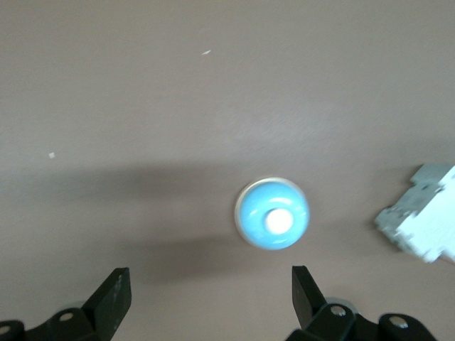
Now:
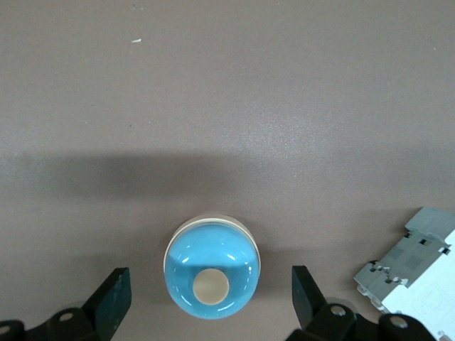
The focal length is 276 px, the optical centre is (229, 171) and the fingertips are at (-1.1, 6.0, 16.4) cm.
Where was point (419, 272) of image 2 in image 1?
[422, 206]
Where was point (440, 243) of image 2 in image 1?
[437, 186]
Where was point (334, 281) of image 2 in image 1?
[359, 223]
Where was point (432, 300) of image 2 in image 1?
[432, 226]
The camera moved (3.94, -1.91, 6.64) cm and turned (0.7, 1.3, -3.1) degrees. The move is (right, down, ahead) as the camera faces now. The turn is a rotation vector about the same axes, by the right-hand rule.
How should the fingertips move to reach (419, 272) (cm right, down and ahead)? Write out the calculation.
Match in image 1: (422, 206)
Lens distortion: small
With the camera's turn undone = (422, 206) rotated by (-0.7, -1.3, 3.1) degrees = (411, 219)
Parallax in y = 219 - 272 = -53 px
Pixels from centre = 219 - 171 = 48 px
Depth = (focal length * move down - pixels from centre * move ahead) / parallax = (276 * (-1.91) - 48 * 6.64) / (-53) = (-527.16 - 318.72) / (-53) = -845.88 / (-53) = 16.0 cm
Right of the camera ~ 11.2 cm
Down from the camera ~ 5.9 cm
From the fingertips = (right, down, depth) - fingertips = (11.2, 5.9, 16.0) - (-1.1, 6.0, 16.4) = (12.3, -0.1, -0.4) cm
Between the fingers? no
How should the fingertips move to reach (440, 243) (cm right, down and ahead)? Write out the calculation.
Match in image 1: (437, 186)
Lens distortion: small
With the camera's turn undone = (437, 186) rotated by (-0.7, -1.3, 3.1) degrees = (426, 200)
Parallax in y = 200 - 243 = -43 px
Pixels from centre = 200 - 171 = 29 px
Depth = (focal length * move down - pixels from centre * move ahead) / parallax = (276 * (-1.91) - 29 * 6.64) / (-43) = (-527.16 - 192.56) / (-43) = -719.72 / (-43) = 16.7 cm
Right of the camera = (x - centre x) * depth / focal length = (440 - 229) * 16.7 / 276 = 12.8 cm
Down from the camera = (y - centre y) * depth / focal length = (243 - 171) * 16.7 / 276 = 4.4 cm
From the fingertips = (right, down, depth) - fingertips = (12.8, 4.4, 16.7) - (-1.1, 6.0, 16.4) = (13.9, -1.6, 0.3) cm
Between the fingers? no
